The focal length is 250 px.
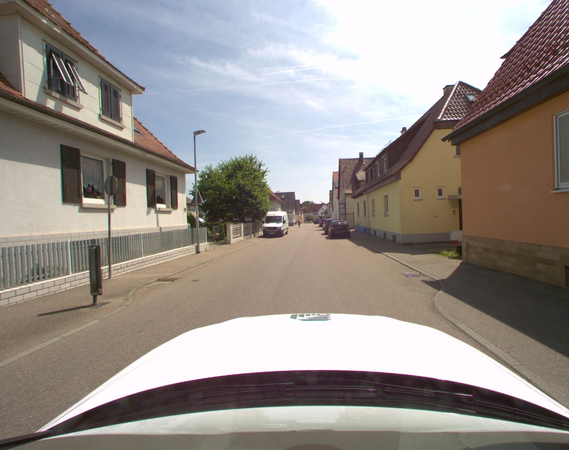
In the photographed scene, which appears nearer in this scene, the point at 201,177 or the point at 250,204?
the point at 250,204

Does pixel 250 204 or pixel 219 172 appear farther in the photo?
pixel 219 172

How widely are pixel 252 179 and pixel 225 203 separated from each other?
3496mm

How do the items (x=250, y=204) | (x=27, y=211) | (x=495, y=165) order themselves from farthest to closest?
(x=250, y=204)
(x=27, y=211)
(x=495, y=165)

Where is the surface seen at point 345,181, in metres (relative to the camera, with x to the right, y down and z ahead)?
(9.38, -6.55, 37.01)

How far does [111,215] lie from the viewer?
31.5 ft

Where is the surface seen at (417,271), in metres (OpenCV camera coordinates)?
(3.74, 1.28, 6.65)

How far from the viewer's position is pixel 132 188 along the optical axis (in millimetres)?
10652

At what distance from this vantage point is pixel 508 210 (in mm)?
5373

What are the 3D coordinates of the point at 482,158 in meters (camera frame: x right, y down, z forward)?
(5.34, -1.75, 6.18)

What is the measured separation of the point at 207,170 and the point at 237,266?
56.9 feet

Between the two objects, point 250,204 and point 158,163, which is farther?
point 250,204

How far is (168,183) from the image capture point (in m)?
13.1

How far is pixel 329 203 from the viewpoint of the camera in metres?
72.8

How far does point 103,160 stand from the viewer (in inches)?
374

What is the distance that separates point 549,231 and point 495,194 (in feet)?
5.48

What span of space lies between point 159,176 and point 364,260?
34.1 ft

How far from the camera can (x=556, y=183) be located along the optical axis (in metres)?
4.23

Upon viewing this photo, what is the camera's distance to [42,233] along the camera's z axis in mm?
7307

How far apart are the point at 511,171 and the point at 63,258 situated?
36.2ft

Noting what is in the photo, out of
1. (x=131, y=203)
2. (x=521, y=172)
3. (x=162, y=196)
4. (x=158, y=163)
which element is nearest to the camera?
(x=521, y=172)

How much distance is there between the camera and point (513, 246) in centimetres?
524

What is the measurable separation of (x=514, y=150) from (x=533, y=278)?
2800mm
